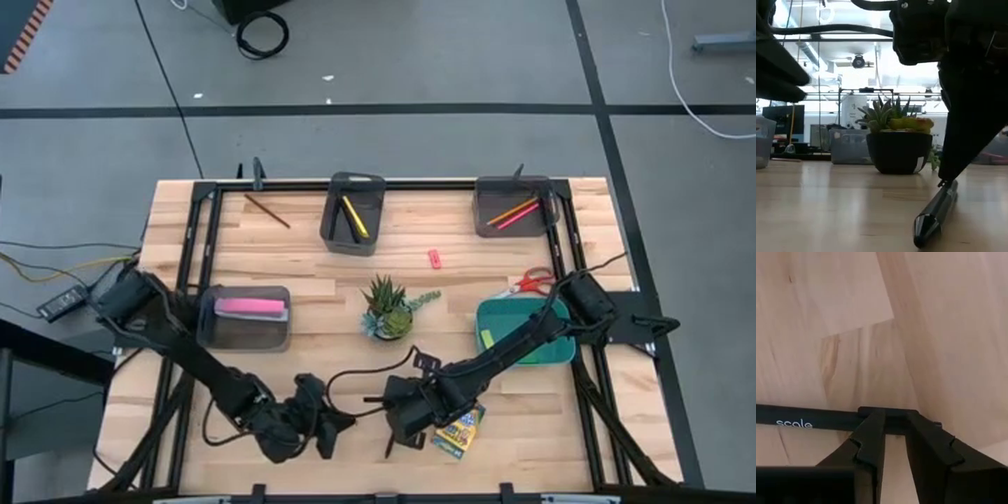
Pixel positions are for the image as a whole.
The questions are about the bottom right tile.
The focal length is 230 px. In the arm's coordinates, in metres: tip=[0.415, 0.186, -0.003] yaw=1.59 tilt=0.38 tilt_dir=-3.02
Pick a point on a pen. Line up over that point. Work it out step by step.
Pen: at (759, 414)
Going straight down, the gripper lands at: (896, 418)
Offset right in the image ~ -0.064 m
Offset up in the image ~ 0.002 m
Image right, in the arm's axes = (cos(yaw), sin(yaw)) = (cos(1.59), sin(1.59)) = (-0.019, 1.000)
Image up, in the arm's axes = (-sin(yaw), cos(yaw)) = (-1.000, -0.019)
Move = offset right * image right + offset up * image up = -0.064 * (-0.019, 1.000) + 0.002 * (-1.000, -0.019) = (-0.001, -0.064) m
Goal = tip + move = (0.415, 0.186) + (-0.001, -0.064) = (0.414, 0.122) m
Length of the move = sqrt((-0.001)**2 + (-0.064)**2) = 0.064 m
Lined up already (within 0.02 m)? 0.064 >= 0.02, so no
